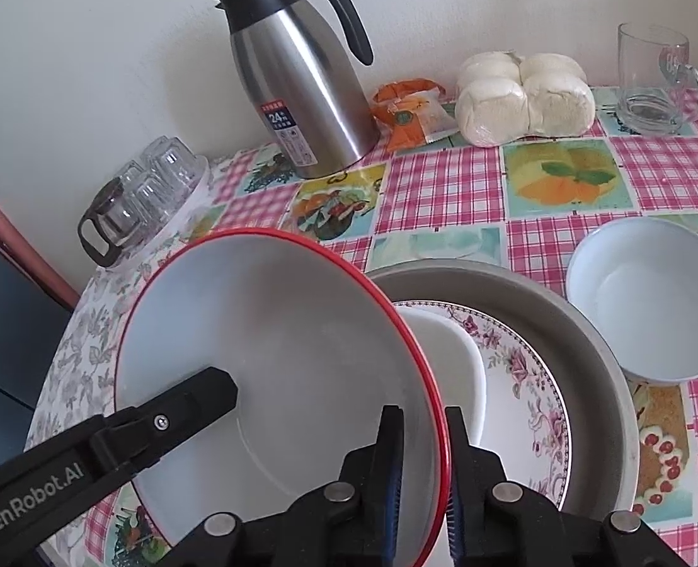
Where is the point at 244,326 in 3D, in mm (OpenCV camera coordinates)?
(-41, 16, 145)

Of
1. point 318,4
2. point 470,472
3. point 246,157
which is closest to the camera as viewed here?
point 470,472

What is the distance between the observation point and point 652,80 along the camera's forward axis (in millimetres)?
264

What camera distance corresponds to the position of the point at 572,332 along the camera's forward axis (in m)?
0.177

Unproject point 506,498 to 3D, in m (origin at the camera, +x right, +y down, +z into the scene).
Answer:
(0.031, 0.044, 0.065)

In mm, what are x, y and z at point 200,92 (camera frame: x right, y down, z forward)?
(-272, -335, 591)

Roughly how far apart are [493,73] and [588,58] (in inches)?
7.89

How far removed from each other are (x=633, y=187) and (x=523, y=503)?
0.328m

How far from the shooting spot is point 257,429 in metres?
0.147

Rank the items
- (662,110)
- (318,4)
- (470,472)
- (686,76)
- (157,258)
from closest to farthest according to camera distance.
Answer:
(470,472) → (686,76) → (662,110) → (318,4) → (157,258)

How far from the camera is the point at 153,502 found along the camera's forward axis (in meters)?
0.108

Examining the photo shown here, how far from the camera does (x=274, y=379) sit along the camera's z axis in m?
0.146

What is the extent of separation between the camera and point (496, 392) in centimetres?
19.6

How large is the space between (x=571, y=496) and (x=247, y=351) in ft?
0.502

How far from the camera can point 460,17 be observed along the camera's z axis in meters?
0.413

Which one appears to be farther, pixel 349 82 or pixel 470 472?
pixel 349 82

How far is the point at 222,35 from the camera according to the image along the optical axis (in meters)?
0.500

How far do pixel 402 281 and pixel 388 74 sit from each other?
40.2cm

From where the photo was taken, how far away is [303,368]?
0.463ft

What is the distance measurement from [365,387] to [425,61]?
50.8 centimetres

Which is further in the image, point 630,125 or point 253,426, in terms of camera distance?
point 630,125

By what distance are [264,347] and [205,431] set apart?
0.042 m

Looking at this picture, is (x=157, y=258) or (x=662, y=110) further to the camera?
(x=157, y=258)
